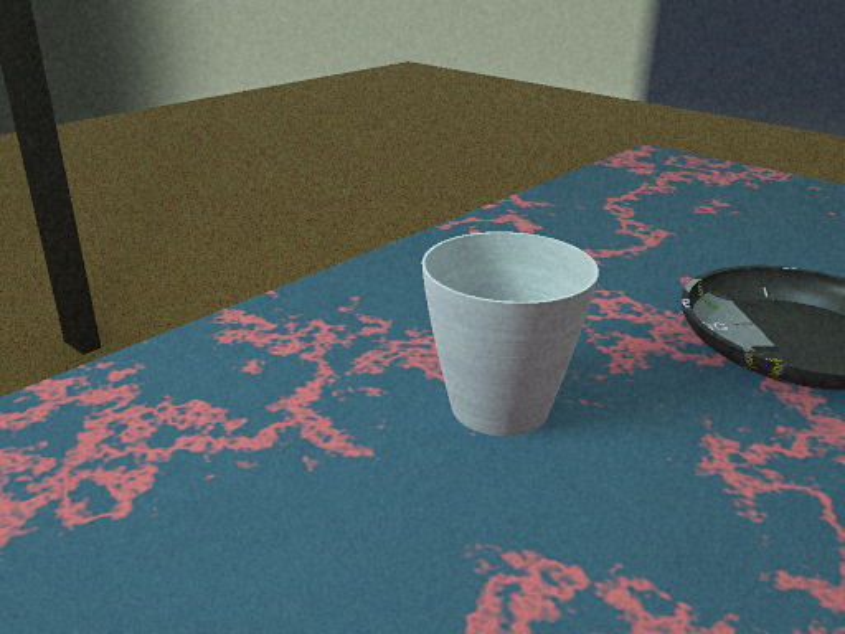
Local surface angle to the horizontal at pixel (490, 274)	80 degrees
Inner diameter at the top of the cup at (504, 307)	7.8cm
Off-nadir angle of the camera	62 degrees
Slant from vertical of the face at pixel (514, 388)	13 degrees
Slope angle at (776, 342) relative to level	0 degrees
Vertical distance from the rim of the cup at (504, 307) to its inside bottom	7.7cm
